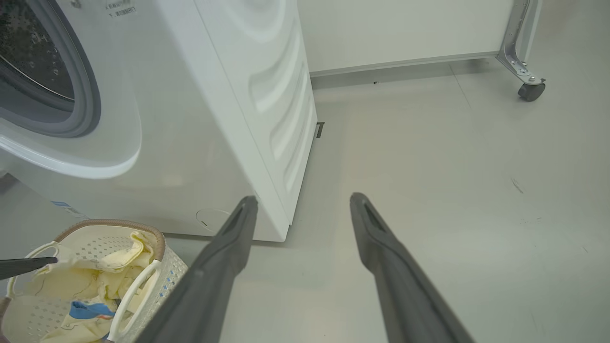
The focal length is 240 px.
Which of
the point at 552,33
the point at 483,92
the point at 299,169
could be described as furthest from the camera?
the point at 552,33

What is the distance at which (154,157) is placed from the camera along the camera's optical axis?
1.091 feet

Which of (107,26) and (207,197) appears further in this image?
(207,197)

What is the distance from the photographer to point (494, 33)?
70.7 cm

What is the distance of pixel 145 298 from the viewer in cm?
33.2

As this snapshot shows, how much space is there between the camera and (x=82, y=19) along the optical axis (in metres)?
0.218

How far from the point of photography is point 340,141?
0.697 metres

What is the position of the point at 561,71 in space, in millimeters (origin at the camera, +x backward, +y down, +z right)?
(-709, -312, 814)

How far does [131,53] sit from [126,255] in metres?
0.393

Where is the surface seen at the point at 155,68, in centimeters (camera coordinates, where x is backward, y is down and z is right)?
(-22.6, -9.8, -14.3)

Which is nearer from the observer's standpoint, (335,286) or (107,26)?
(107,26)

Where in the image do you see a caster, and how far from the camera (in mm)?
(527, 88), 638 mm

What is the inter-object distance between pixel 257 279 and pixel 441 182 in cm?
44.2

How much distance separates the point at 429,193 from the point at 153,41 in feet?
1.756

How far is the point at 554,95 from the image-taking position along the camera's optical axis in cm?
64.2

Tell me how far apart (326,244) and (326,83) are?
2.298 ft

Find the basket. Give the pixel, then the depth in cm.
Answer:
(118, 223), 43.9 cm

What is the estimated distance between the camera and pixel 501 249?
40.3 centimetres

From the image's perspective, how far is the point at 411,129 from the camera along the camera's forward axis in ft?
2.189

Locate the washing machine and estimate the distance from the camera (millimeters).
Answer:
(191, 118), 266 millimeters
